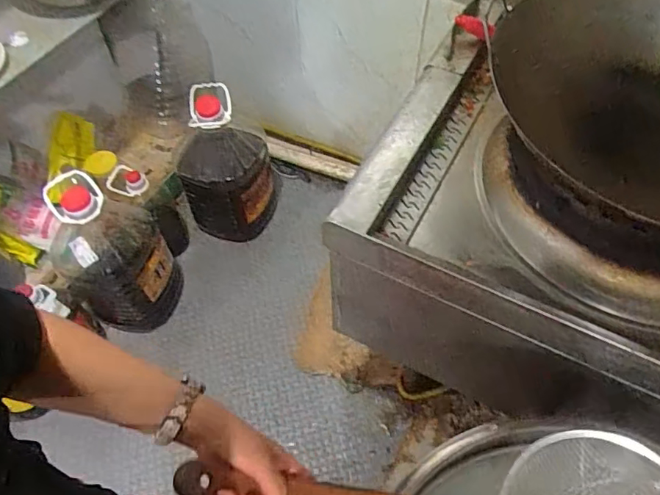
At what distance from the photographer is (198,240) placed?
5.823ft

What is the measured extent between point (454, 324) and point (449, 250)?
12.7cm

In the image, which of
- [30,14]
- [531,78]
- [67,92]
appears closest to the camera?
[531,78]

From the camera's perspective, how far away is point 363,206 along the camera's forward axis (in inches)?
34.01

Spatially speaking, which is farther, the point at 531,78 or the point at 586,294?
the point at 531,78

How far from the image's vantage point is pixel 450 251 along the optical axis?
2.910 feet

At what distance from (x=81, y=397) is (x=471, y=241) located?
63.7 cm

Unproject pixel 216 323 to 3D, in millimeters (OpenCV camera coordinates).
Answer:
(-356, 239, 1646)

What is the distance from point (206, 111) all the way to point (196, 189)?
24.2cm

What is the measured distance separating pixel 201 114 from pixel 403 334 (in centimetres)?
89.1

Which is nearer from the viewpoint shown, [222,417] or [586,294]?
[222,417]

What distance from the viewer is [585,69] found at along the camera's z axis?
34.78 inches

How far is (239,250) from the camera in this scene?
1792 millimetres

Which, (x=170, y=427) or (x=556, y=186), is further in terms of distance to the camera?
(x=556, y=186)

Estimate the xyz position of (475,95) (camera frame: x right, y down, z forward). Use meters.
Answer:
(0.293, -0.307, 1.061)

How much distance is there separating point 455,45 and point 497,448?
0.780 metres

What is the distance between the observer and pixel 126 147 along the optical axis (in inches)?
71.16

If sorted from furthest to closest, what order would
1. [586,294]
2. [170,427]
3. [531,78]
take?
[531,78], [586,294], [170,427]

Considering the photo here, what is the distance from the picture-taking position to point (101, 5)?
114.3 cm

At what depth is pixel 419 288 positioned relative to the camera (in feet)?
2.794

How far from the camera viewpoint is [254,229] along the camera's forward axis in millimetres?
1832

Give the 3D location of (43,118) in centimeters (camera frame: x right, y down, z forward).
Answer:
(-84.3, -38.0, 154.5)

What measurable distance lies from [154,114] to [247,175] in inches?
21.06
